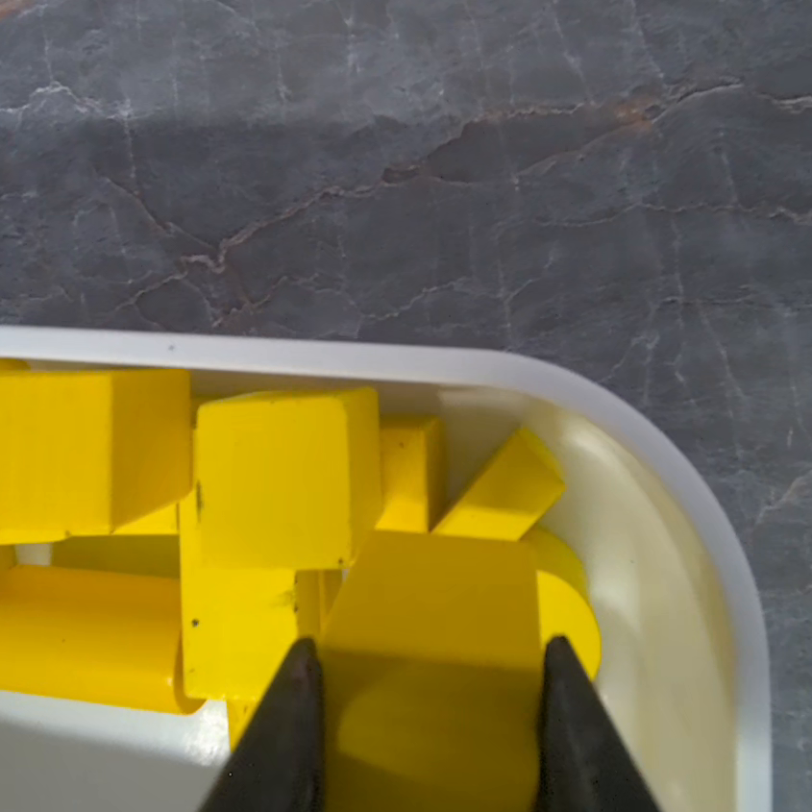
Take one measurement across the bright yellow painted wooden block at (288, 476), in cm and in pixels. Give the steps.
Physical size ≈ 3.1 cm
Edges: (286, 393), (292, 568)
Size in the image = √((292 - 286)² + (568 - 393)²) = 175 px
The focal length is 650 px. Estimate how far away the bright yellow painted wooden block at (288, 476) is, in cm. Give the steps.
Depth = focal length × physical size / size in the image = 650 × 3.1 / 175 = 11.5 cm
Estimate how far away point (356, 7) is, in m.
0.187
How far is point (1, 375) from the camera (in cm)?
13.3
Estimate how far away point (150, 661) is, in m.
0.159
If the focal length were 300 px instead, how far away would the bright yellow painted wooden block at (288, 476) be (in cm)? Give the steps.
Depth = focal length × physical size / size in the image = 300 × 3.1 / 175 = 5.3 cm
